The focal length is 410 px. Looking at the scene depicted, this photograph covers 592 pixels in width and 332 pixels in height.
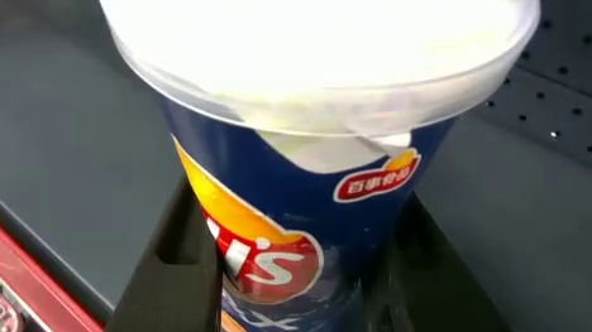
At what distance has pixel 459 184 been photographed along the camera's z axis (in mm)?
312

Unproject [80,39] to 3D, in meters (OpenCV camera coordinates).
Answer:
(-0.202, -0.119, 0.367)

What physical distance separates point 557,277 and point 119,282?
0.876 feet

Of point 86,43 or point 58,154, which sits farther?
point 86,43

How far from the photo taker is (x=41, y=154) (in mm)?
282

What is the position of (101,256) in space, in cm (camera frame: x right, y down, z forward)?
(-11.7, 5.5, 24.0)

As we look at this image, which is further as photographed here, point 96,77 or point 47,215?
point 96,77

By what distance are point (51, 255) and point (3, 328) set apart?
3.149 feet

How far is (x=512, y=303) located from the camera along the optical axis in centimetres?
26.2

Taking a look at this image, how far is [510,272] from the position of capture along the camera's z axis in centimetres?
27.5

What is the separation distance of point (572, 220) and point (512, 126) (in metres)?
0.082

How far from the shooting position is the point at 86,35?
0.370 metres

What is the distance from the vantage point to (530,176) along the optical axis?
0.327 meters

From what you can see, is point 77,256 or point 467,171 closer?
point 77,256

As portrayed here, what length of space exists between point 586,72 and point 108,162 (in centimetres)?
33.4

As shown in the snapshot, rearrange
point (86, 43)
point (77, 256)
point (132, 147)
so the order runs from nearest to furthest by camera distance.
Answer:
point (77, 256) → point (132, 147) → point (86, 43)

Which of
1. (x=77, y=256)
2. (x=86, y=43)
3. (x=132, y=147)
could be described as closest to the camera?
(x=77, y=256)

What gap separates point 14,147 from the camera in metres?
0.283

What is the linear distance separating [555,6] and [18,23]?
0.444m

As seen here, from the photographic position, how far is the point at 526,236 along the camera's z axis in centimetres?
29.3

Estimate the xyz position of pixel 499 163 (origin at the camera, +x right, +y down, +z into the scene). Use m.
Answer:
(0.151, -0.002, 0.330)

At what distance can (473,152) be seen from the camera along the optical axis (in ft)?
1.090

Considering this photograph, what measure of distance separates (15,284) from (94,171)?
0.088m
